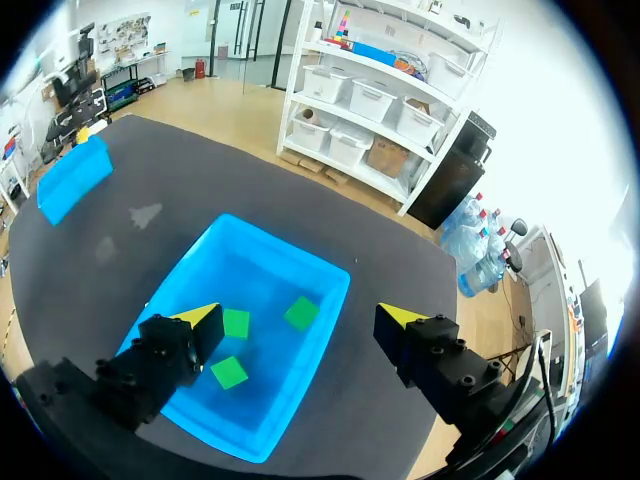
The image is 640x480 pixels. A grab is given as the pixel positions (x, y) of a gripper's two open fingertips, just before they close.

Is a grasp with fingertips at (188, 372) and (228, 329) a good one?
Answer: No

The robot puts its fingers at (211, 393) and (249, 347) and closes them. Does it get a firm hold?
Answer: Yes

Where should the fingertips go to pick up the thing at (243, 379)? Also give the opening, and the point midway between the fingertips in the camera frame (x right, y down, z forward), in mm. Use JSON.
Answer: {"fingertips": [[213, 381], [251, 361]], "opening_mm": 53, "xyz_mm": [-84, 156, 190]}

